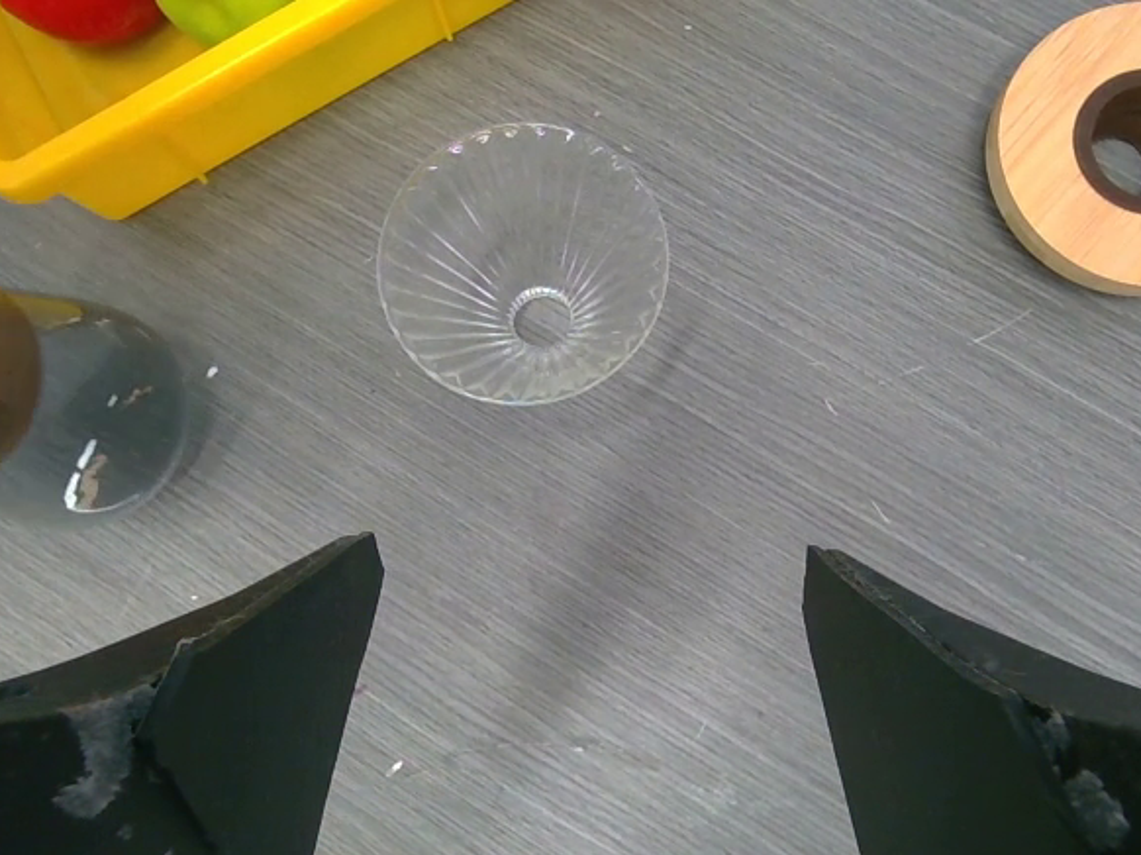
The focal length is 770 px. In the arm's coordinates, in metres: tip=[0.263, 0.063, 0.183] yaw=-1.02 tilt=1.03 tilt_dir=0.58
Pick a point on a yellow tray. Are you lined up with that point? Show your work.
Yellow tray: at (108, 128)
Where the gripper would land if lowered straight down: (607, 576)
Error right in the image ~ -0.184 m
Error up in the image ~ 0.160 m
Image right, in the arm's axes = (cos(yaw), sin(yaw)) = (cos(-1.02), sin(-1.02)) = (0.523, -0.852)
Image up, in the arm's axes = (-sin(yaw), cos(yaw)) = (0.852, 0.523)
Move = error right * image right + error up * image up = -0.184 * (0.523, -0.852) + 0.160 * (0.852, 0.523) = (0.040, 0.240) m
New position = tip + move = (0.263, 0.063) + (0.040, 0.240) = (0.303, 0.303) m
Length of the move = sqrt(0.040**2 + 0.240**2) = 0.243 m
Lined up (within 0.02 m)? 0.243 >= 0.02, so no
